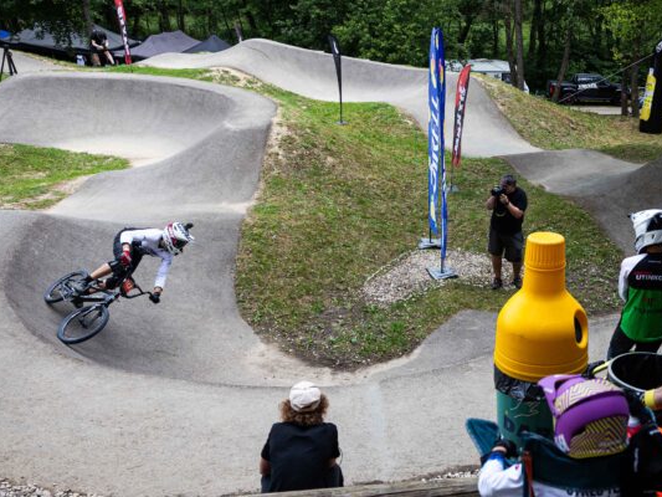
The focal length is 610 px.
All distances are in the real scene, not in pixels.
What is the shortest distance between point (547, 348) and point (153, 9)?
55036mm

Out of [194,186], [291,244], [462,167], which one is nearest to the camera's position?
[291,244]

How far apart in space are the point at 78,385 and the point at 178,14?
53392 mm

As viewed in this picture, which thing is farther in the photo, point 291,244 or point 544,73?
point 544,73

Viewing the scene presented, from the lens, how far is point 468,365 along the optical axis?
7.57m

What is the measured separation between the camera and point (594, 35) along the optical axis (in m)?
45.1

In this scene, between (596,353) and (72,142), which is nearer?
(596,353)

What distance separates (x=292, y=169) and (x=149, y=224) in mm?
4154

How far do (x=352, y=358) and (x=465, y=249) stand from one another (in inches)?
180

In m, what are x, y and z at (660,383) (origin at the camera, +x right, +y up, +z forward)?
(1.81, -0.74, 3.40)

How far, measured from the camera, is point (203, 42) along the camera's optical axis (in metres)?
41.9

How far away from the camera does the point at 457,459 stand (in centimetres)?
556

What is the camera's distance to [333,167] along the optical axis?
1547cm

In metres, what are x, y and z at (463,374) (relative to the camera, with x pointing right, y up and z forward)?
(1.58, -1.50, 7.33)

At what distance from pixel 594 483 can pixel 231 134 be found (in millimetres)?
14336

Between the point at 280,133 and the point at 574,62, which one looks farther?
the point at 574,62

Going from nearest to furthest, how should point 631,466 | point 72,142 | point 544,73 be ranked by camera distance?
1. point 631,466
2. point 72,142
3. point 544,73

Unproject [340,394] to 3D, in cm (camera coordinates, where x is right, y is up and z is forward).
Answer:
(11, -164, 689)

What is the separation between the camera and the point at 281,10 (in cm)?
4435

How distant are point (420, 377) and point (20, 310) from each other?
5433mm

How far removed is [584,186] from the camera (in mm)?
15288

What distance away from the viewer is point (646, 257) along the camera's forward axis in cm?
543

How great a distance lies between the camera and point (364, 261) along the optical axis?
39.9ft
